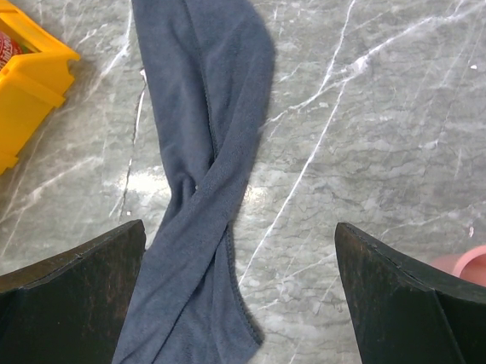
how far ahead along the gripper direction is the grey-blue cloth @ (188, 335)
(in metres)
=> About 0.013 metres.
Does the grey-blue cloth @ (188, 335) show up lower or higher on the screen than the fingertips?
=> The grey-blue cloth @ (188, 335) is lower in the 2D image.
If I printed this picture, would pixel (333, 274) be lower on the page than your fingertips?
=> Yes.
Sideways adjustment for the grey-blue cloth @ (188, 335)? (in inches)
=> Something like 2.0 inches to the left.
